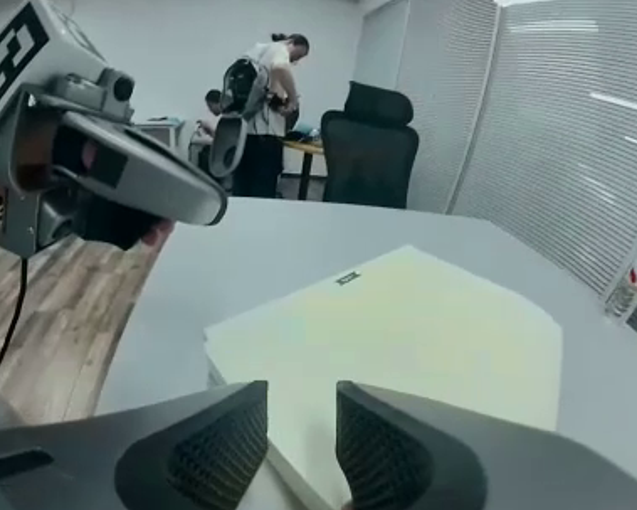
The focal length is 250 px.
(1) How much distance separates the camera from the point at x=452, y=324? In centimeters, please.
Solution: 22.6 cm
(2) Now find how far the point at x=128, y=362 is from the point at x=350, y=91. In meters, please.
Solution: 1.165 m
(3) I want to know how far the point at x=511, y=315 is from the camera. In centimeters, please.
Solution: 24.8 cm
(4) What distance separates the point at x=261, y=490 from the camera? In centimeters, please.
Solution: 12.9 cm
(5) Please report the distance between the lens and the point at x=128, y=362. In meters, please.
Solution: 0.194 m
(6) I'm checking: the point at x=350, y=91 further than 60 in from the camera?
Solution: nope
